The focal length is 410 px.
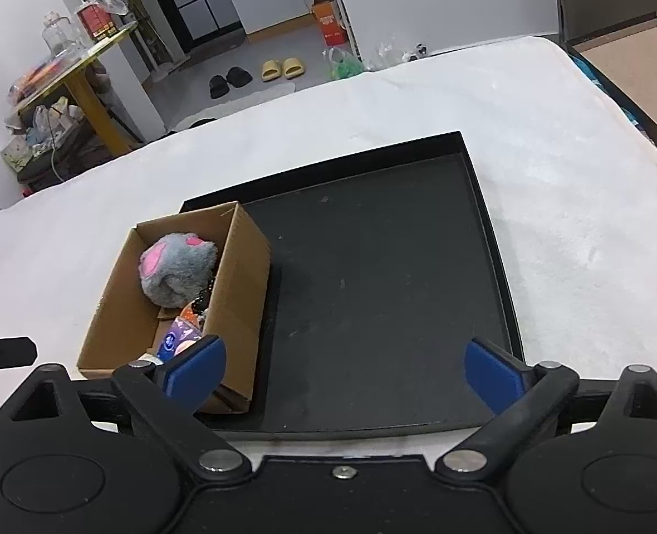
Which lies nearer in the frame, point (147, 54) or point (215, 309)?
point (215, 309)

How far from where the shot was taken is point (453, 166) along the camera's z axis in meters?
0.485

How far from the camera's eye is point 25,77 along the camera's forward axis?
3.316ft

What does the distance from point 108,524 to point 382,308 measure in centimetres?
36.8

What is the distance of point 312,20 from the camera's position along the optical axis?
7.942 feet

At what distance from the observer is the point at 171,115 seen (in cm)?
219.3

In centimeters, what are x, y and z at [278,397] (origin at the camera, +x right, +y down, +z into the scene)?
(-4.7, 12.2, 37.6)

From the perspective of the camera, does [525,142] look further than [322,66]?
No

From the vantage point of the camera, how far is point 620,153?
0.403 m

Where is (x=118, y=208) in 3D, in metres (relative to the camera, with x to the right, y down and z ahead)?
(-0.413, -0.110, 0.738)

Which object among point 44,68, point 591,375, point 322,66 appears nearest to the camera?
point 591,375

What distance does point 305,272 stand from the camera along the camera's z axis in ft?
1.519

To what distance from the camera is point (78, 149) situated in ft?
4.620

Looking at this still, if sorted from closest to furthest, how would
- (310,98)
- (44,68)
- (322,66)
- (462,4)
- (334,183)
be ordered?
(334,183) < (310,98) < (44,68) < (462,4) < (322,66)

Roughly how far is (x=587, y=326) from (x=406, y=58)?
57.12 inches

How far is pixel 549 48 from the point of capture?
0.593 m

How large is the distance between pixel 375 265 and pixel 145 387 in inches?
14.43

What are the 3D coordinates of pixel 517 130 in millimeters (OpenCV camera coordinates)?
(254, -181, 497)

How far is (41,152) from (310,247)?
1.592 m

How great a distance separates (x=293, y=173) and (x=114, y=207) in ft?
1.417

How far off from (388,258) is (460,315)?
0.103 m

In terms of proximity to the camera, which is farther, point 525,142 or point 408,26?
point 408,26

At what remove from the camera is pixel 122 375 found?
84 mm
